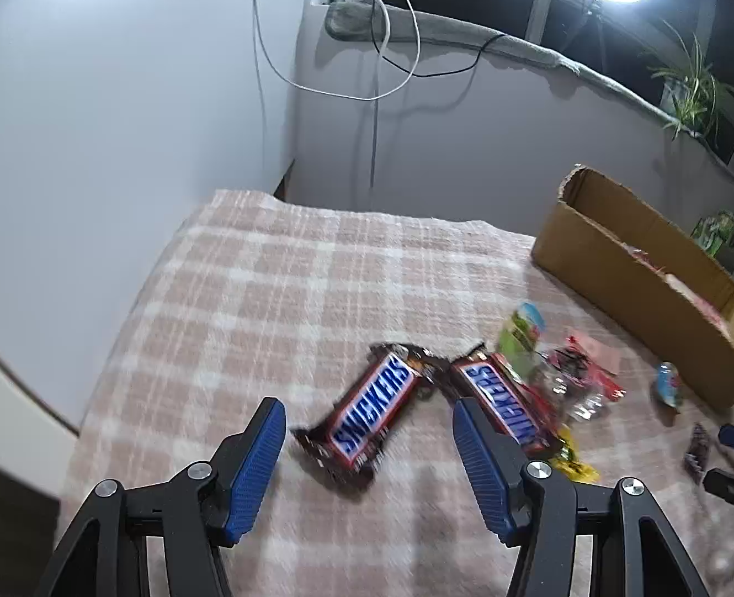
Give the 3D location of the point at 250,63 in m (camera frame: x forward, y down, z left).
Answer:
(0.304, -0.270, 0.132)

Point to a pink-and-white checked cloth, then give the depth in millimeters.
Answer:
(276,302), 198 millimeters

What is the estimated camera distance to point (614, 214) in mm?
309

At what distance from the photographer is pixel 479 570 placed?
0.105 metres

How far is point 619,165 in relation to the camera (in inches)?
22.48

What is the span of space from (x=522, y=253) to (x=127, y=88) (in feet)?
1.038

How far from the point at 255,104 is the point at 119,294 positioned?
301 mm

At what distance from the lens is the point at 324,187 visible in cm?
69.4

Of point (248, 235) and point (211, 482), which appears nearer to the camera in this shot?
point (211, 482)

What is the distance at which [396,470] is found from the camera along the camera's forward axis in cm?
13.8

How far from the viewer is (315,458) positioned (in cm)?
13.1

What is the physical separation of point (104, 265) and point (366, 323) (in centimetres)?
16.2

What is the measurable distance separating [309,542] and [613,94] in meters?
0.822

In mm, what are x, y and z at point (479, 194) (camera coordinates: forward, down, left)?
(677, -225, -241)

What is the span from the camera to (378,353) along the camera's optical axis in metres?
0.171

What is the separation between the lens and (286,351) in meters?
0.176

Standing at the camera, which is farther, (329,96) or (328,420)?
(329,96)

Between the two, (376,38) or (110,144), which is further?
(376,38)
